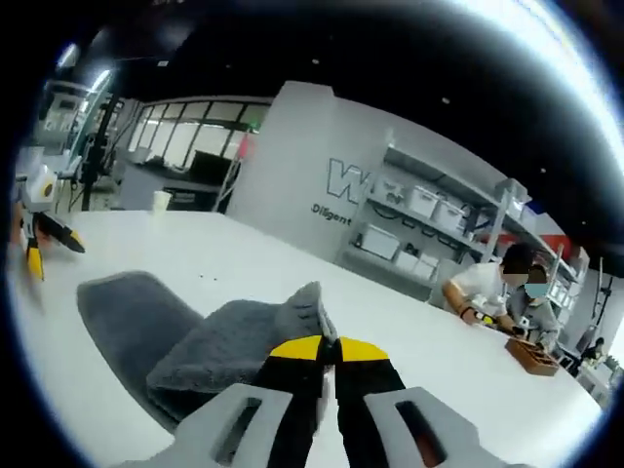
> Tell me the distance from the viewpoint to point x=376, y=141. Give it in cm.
244.8 cm.
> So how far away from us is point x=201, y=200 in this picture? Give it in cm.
232.5 cm or so.
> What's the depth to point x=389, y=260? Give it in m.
It's 2.239 m away.
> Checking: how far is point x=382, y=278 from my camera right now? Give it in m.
2.514 m.
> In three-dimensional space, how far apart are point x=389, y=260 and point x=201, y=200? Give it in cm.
Roughly 245.6 cm.
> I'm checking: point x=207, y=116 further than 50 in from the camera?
yes
